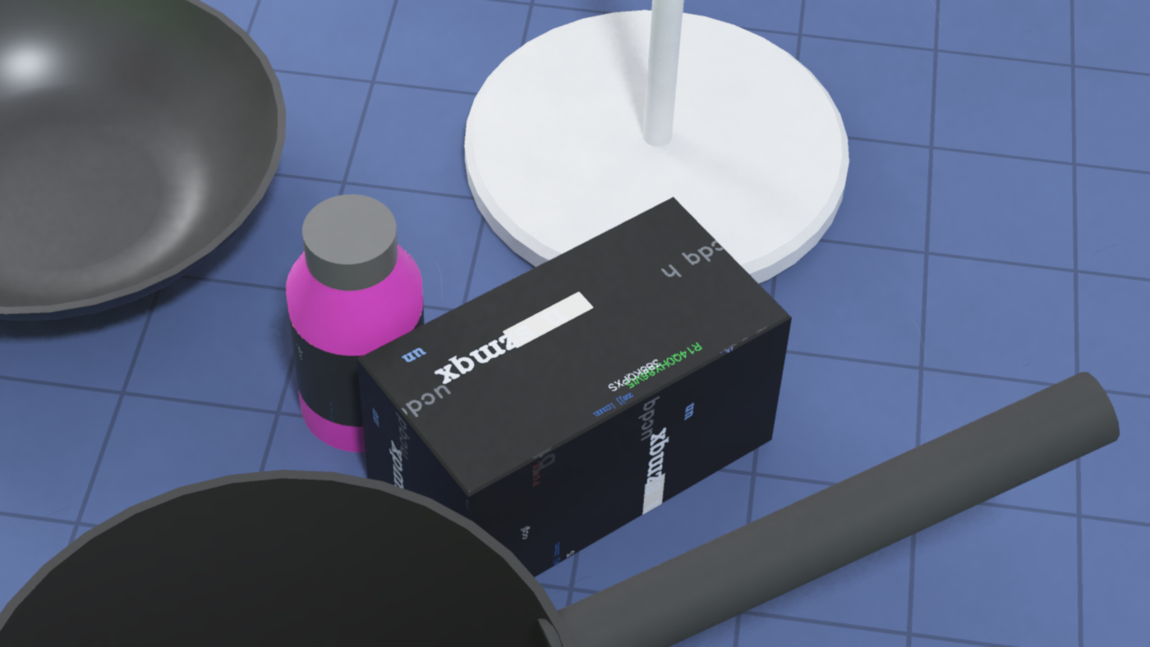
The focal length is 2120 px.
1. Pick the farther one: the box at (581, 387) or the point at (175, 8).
The point at (175, 8)
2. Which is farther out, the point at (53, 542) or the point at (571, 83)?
The point at (571, 83)
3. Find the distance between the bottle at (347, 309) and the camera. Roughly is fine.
Approx. 68 centimetres
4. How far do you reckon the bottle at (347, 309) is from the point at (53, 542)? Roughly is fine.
Approx. 13 centimetres
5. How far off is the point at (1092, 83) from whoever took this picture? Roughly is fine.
Approx. 86 centimetres
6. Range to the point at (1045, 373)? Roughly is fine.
Approx. 76 centimetres
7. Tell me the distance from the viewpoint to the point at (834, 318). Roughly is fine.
Approx. 78 centimetres
